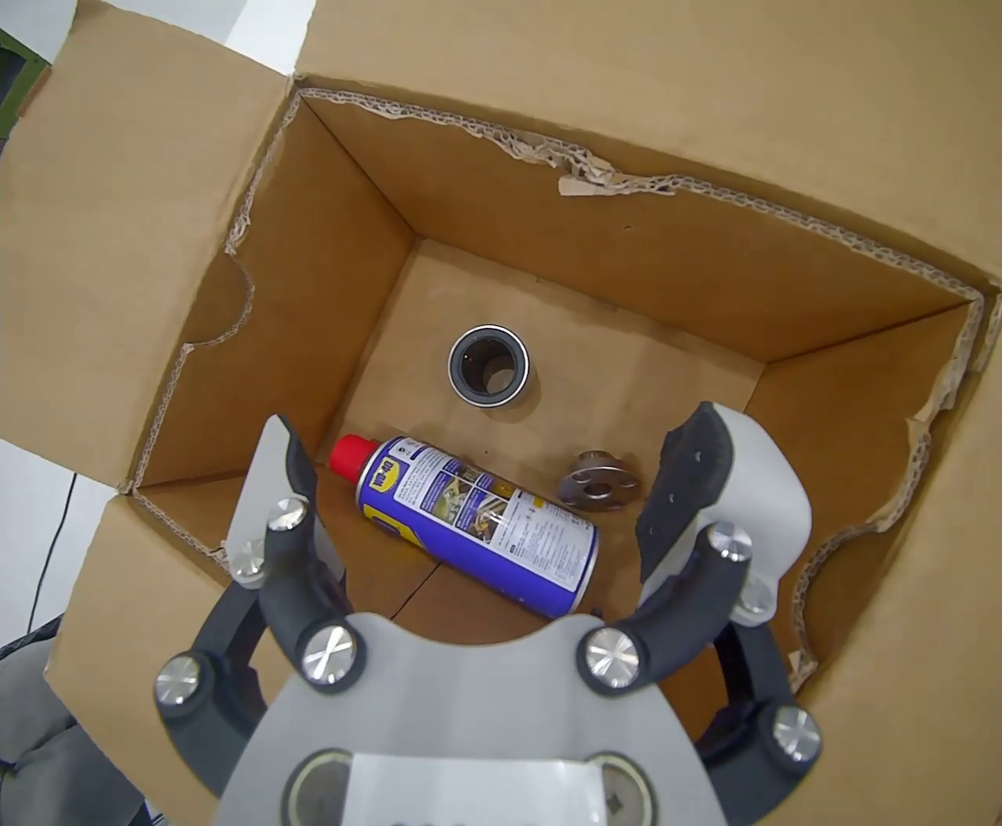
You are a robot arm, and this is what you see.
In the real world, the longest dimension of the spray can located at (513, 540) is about 19.6 cm.
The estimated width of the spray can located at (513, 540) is 6.2 cm.
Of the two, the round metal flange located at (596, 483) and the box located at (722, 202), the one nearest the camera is the box.
